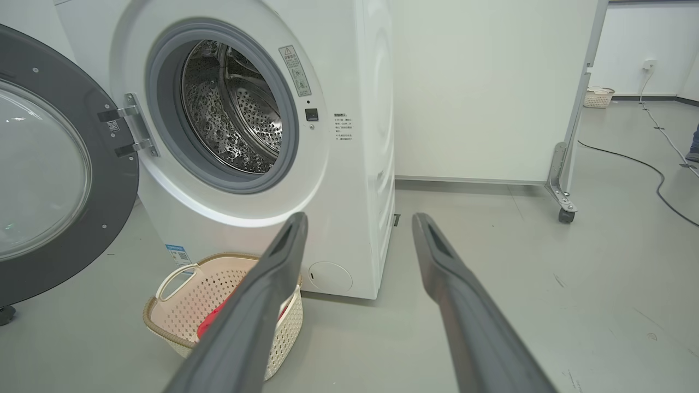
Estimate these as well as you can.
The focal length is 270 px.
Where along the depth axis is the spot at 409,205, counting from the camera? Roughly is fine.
Its depth is about 115 cm.
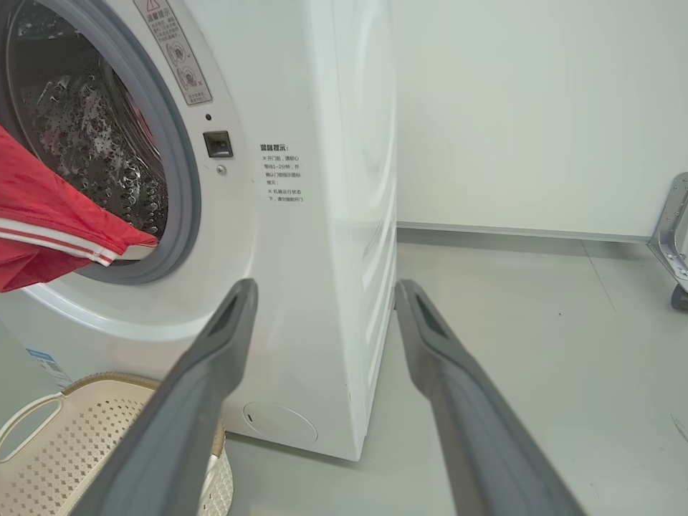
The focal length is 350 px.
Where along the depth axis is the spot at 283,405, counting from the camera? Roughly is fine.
Its depth is about 46 cm.
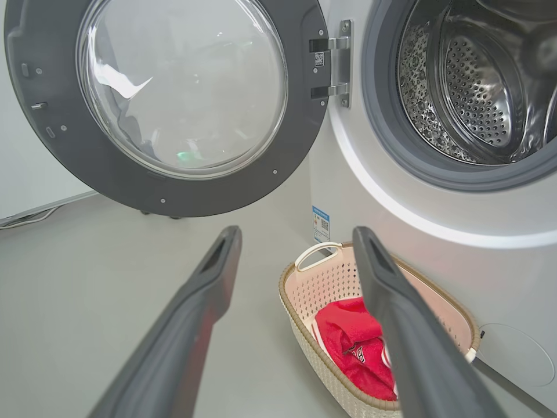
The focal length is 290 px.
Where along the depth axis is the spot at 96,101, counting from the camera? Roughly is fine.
Its depth is about 40 cm.
